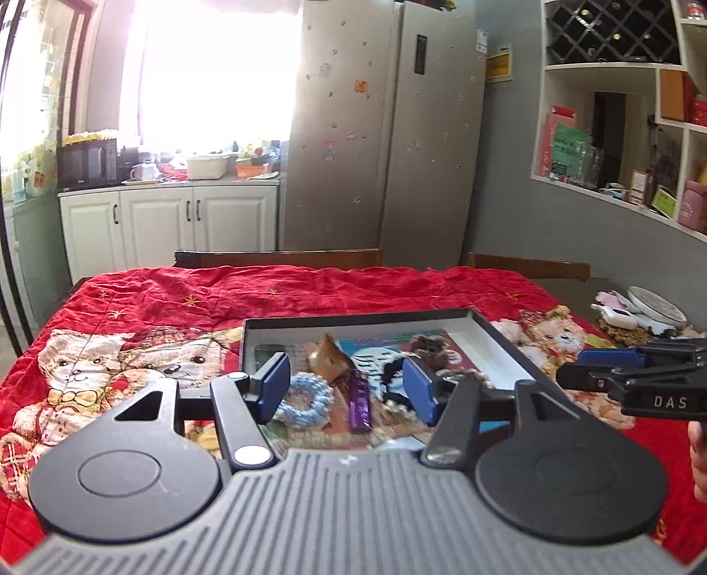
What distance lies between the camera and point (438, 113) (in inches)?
52.86

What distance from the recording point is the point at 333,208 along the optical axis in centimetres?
141.1

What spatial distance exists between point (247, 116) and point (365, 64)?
1.00 meters

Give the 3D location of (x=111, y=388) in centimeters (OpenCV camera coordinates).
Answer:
(-26.4, 11.8, 27.8)

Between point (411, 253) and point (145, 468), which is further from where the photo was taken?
point (411, 253)

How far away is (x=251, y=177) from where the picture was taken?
5.624 feet

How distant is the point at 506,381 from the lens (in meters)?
0.36

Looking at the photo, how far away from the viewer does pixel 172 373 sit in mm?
323

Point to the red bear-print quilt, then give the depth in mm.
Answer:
(155, 310), 426 mm

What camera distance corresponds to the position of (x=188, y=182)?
1526mm

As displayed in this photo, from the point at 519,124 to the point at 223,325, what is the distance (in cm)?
148.6

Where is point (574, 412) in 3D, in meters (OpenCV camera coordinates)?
(0.059, 0.035, 0.067)

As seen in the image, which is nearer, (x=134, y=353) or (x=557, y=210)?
(x=134, y=353)

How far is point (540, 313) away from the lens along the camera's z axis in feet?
1.78

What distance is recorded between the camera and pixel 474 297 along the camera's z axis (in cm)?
58.0

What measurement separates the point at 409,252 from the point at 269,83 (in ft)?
4.60

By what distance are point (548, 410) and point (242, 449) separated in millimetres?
81

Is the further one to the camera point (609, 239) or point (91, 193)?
point (91, 193)
